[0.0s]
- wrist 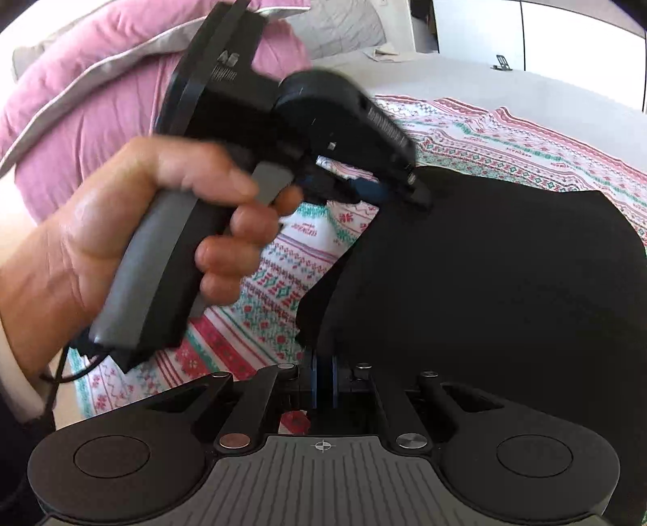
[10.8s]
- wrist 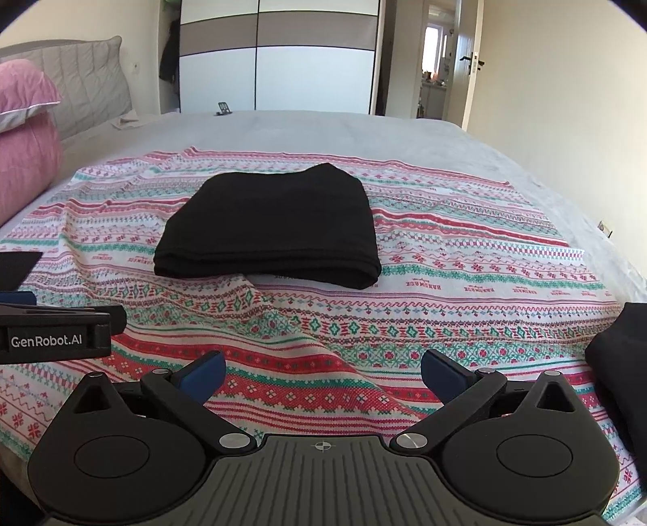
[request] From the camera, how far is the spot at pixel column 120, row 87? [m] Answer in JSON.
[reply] {"result_m": 1.216}
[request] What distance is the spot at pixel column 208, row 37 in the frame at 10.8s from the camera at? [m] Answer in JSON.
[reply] {"result_m": 1.625}
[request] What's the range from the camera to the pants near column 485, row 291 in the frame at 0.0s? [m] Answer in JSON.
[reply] {"result_m": 0.174}
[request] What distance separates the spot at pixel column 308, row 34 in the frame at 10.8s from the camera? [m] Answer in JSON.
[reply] {"result_m": 1.600}
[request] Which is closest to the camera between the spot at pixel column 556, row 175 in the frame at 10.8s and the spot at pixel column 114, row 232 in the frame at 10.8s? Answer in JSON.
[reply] {"result": "spot at pixel column 114, row 232 in the frame at 10.8s"}
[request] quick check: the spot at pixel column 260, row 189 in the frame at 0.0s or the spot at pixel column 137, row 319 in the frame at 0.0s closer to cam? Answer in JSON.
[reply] {"result": "spot at pixel column 137, row 319 in the frame at 0.0s"}
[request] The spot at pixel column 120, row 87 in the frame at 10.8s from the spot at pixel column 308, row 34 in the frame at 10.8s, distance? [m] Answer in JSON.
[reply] {"result_m": 1.301}
